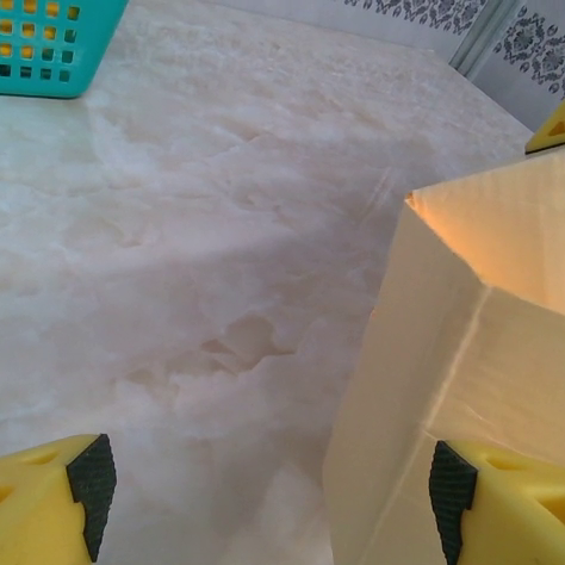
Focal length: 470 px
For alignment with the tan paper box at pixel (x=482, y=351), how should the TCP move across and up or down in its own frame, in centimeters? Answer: 4.1 cm to the right, 2.1 cm up
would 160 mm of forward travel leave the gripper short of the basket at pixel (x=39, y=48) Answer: yes
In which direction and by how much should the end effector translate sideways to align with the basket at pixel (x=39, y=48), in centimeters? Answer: 12.8 cm to the left
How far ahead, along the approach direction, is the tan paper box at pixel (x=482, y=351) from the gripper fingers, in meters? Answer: ~0.008 m
